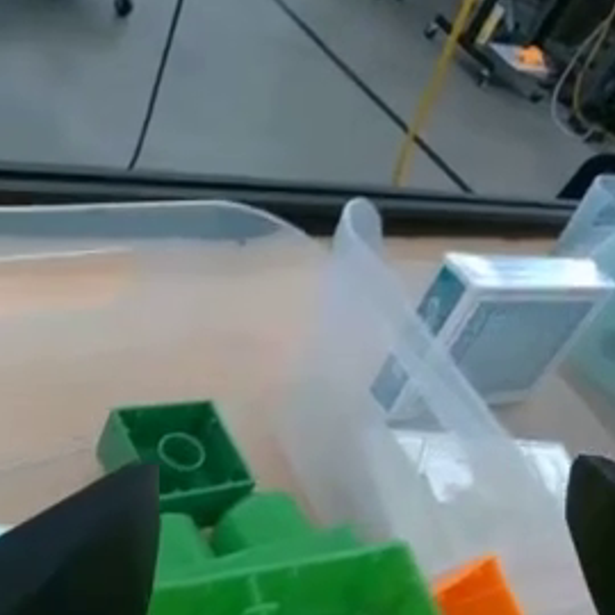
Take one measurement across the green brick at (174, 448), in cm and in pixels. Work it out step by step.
True size ~ 4.3 cm
Edge pixels: (119, 408), (240, 495)
Size in pixels = sqrt((240 - 119)**2 + (495 - 408)**2) = 149 px
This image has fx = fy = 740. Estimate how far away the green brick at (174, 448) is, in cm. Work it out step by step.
Depth = focal length * true size / size in pixels = 740 * 4.3 / 149 = 21.4 cm
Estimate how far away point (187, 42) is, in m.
2.811
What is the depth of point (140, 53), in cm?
257.2
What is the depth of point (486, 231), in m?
0.447
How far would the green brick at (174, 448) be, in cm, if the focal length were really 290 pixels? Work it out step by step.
Depth = focal length * true size / size in pixels = 290 * 4.3 / 149 = 8.4 cm
